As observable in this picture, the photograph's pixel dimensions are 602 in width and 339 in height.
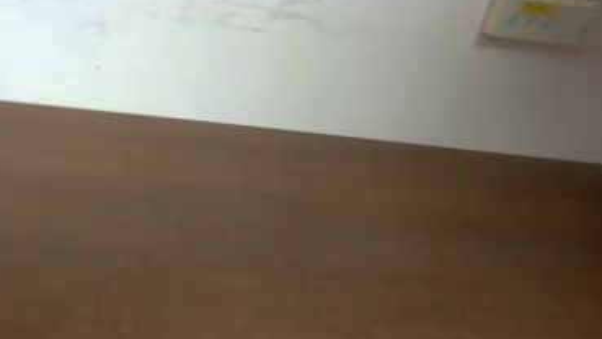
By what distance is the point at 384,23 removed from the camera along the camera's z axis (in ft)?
1.986

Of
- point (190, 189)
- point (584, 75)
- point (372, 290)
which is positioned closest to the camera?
point (372, 290)

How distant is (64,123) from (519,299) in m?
0.462

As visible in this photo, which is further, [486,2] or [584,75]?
[584,75]

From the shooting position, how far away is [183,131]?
0.583 meters

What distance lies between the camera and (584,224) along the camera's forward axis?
1.885ft

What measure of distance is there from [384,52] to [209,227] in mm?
308

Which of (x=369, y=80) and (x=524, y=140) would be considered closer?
(x=369, y=80)

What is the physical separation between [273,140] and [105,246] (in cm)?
27.1

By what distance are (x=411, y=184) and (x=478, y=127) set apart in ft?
0.530

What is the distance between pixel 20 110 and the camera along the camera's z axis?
1.814ft

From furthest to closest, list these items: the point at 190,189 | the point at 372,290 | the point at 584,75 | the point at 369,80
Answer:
the point at 584,75 → the point at 369,80 → the point at 190,189 → the point at 372,290

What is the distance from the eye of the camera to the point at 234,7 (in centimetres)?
56.6

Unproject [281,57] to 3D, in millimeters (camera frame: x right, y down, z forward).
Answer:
(-24, -124, 601)

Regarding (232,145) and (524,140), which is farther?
(524,140)

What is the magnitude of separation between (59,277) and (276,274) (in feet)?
0.511

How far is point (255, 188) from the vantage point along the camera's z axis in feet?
1.649

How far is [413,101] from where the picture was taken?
654 mm

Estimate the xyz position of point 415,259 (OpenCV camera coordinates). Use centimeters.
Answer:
(9.2, 7.5, 45.1)

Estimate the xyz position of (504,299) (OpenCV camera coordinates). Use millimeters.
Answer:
(154, 100, 428)

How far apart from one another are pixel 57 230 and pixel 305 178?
24.9 centimetres

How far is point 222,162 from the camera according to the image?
537mm

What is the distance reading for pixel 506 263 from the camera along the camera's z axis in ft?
1.561
